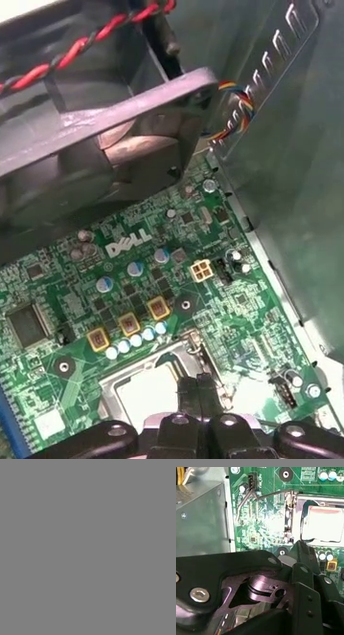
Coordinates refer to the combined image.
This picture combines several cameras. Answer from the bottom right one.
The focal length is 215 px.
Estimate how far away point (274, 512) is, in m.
0.198
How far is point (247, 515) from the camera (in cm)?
20.3
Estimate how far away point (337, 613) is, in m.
0.095
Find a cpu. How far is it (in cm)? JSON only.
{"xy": [325, 523], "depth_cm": 19.2}
